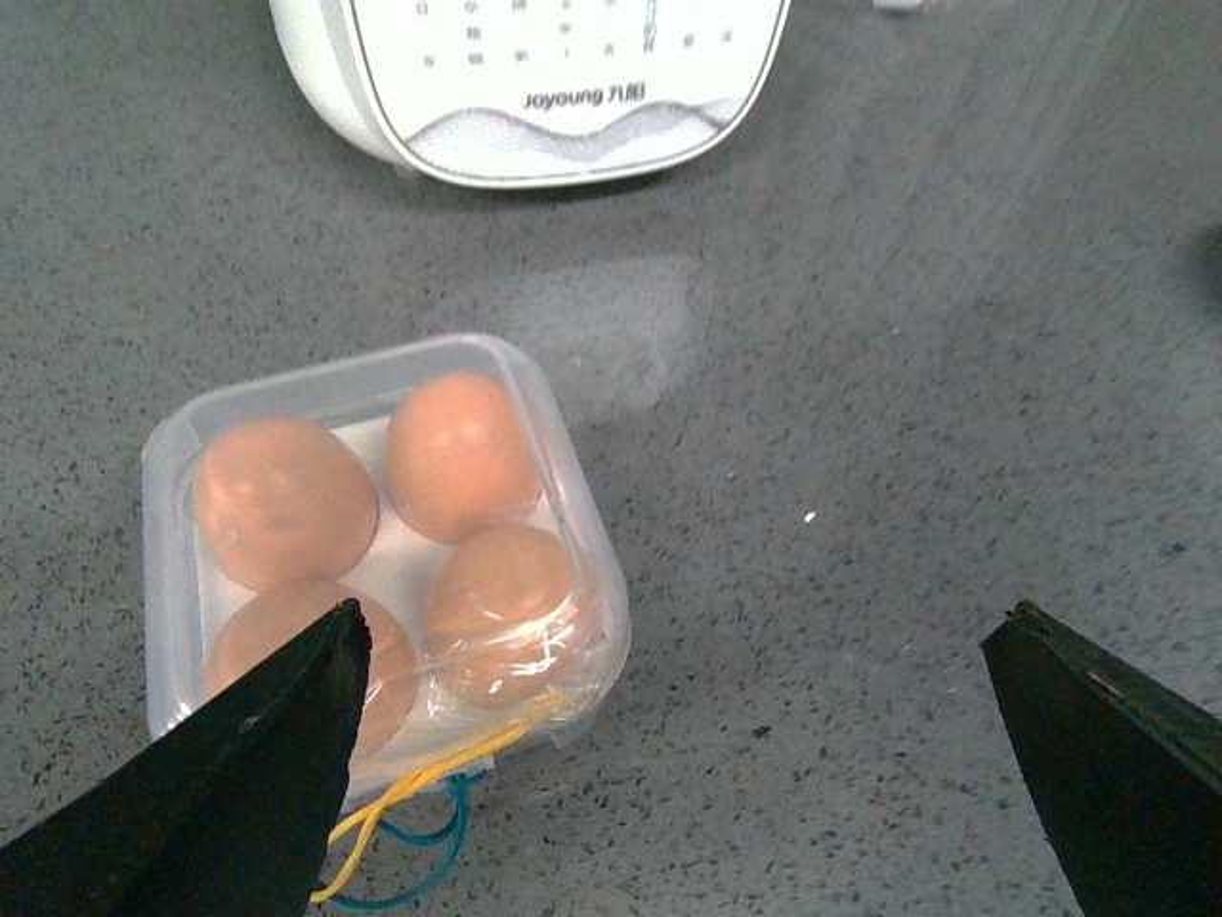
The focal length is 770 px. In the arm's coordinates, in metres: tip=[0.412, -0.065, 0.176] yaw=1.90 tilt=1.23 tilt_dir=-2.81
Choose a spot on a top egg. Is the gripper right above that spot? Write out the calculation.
Top egg: at (461, 463)
Where the gripper would land: (643, 856)
Gap right in the image ~ -0.044 m
Gap up in the image ~ 0.070 m
Image right, in the arm's axes = (cos(yaw), sin(yaw)) = (cos(1.90), sin(1.90)) = (-0.323, 0.946)
Image up, in the arm's axes = (-sin(yaw), cos(yaw)) = (-0.946, -0.323)
Move = gap right * image right + gap up * image up = -0.044 * (-0.323, 0.946) + 0.070 * (-0.946, -0.323) = (-0.052, -0.064) m
Goal = tip + move = (0.412, -0.065) + (-0.052, -0.064) = (0.360, -0.129) m
Length of the move = sqrt((-0.052)**2 + (-0.064)**2) = 0.082 m
Lined up (within 0.02 m)? 0.082 >= 0.02, so no
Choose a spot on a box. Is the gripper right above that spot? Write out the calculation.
Box: at (346, 386)
Where the gripper would land: (643, 856)
Gap right in the image ~ -0.074 m
Gap up in the image ~ 0.089 m
Image right, in the arm's axes = (cos(yaw), sin(yaw)) = (cos(1.90), sin(1.90)) = (-0.323, 0.946)
Image up, in the arm's axes = (-sin(yaw), cos(yaw)) = (-0.946, -0.323)
Move = gap right * image right + gap up * image up = -0.074 * (-0.323, 0.946) + 0.089 * (-0.946, -0.323) = (-0.060, -0.099) m
Goal = tip + move = (0.412, -0.065) + (-0.060, -0.099) = (0.352, -0.164) m
Length of the move = sqrt((-0.060)**2 + (-0.099)**2) = 0.116 m
Lined up (within 0.02 m)? 0.116 >= 0.02, so no
